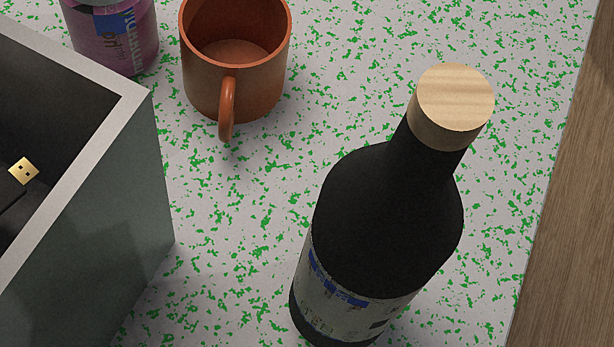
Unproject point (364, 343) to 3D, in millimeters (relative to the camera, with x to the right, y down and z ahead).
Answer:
(40, 117, 513)

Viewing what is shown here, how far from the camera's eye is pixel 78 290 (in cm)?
40.2

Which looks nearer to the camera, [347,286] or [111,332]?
[347,286]

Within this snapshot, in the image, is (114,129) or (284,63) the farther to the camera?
(284,63)

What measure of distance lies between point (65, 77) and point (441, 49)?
37.8 centimetres

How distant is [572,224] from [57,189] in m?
1.261

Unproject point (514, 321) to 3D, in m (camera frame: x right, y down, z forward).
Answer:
(0.372, 0.266, 1.334)

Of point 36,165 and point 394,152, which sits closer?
point 394,152

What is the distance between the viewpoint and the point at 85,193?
0.344 m

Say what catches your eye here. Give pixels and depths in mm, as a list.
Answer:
- bottle (389, 215): 340 mm
- plug (15, 182): 404 mm

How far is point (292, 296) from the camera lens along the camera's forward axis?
0.518m

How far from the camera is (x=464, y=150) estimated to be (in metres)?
0.298

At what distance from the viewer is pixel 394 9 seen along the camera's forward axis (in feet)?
2.195

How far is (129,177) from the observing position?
39.1 cm

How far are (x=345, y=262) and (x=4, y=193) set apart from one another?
18.7 centimetres

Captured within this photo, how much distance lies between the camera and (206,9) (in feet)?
1.916

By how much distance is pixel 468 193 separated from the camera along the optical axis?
1.969 ft

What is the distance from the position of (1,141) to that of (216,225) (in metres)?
0.164
